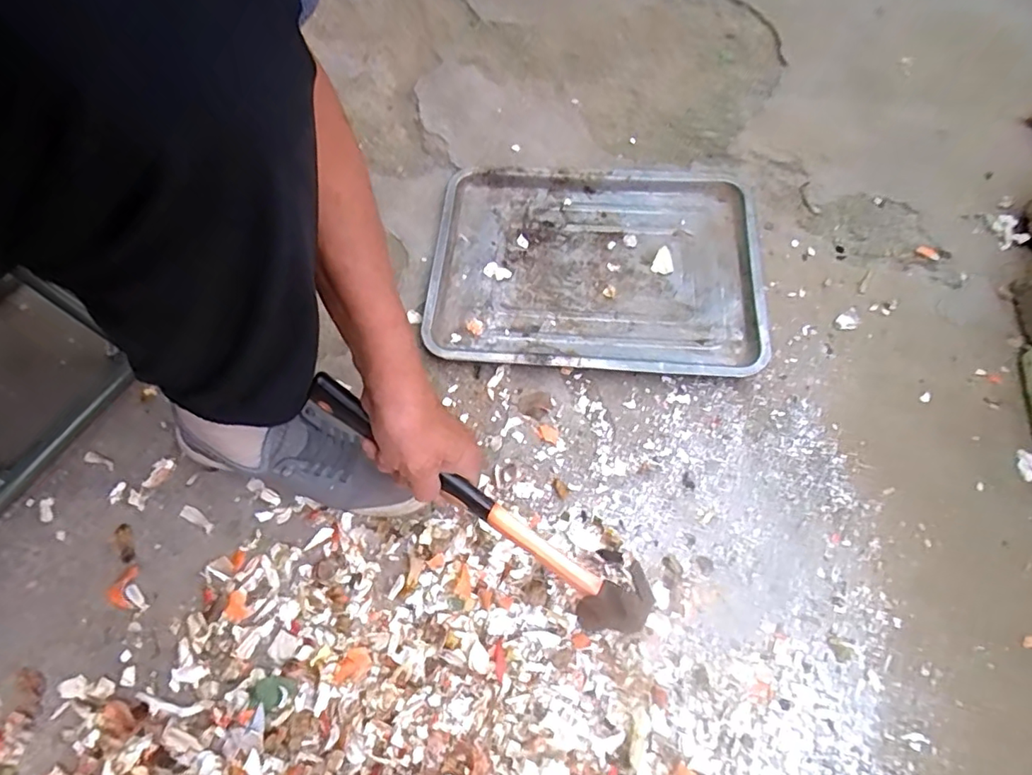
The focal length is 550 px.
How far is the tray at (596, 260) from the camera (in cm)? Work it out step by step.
Edge pixels: (430, 267), (764, 282)
True size across the view ≈ 41.7 cm
Size in the image = √((764 - 430)² + (282 - 267)²) = 334 px
Depth = focal length · true size / size in the image = 550 · 41.7 / 334 = 68.7 cm
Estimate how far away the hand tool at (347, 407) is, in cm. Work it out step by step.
Edge pixels: (309, 394), (652, 604)
True size across the view ≈ 32.9 cm
Size in the image = √((652 - 309)² + (604 - 394)²) = 402 px
Depth = focal length · true size / size in the image = 550 · 32.9 / 402 = 45.0 cm
